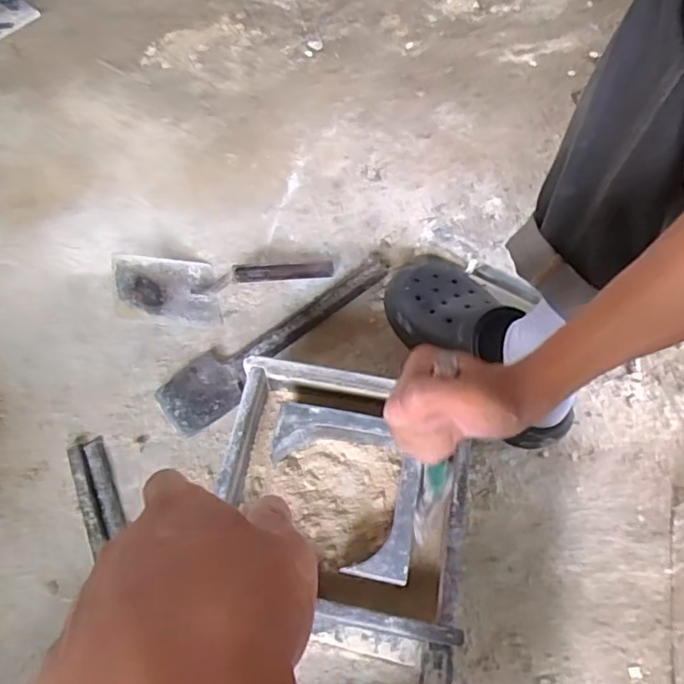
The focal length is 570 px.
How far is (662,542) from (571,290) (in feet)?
0.964

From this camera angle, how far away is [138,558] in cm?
15.8

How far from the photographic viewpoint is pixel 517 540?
62.1 centimetres

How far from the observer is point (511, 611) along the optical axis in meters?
0.591

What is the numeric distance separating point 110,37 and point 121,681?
120.4 centimetres

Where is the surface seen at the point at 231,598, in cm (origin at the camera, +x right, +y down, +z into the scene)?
(-2.7, 6.2, 13.7)

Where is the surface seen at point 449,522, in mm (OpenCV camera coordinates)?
(97, 163, 510)

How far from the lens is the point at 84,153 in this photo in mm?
907

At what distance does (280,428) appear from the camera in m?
0.549

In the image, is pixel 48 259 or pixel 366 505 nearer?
pixel 366 505

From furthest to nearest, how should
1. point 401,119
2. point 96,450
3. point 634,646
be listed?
1. point 401,119
2. point 96,450
3. point 634,646

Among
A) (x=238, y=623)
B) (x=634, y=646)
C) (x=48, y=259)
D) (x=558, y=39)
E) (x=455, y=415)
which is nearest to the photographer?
(x=238, y=623)

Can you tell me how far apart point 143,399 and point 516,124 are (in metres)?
0.719

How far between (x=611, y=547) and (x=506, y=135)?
63.3 cm

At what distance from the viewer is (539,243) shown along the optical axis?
55.9cm

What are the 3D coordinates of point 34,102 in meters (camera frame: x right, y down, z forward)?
(-0.529, -0.412, 0.973)

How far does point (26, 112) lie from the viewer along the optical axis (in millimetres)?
969

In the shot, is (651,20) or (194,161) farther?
(194,161)

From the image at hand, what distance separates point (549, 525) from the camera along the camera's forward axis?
2.052 feet

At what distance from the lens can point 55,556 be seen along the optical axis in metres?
0.638

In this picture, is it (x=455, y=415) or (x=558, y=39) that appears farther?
(x=558, y=39)

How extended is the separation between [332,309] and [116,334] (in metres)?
0.293

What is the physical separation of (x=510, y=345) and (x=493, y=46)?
69.4 cm
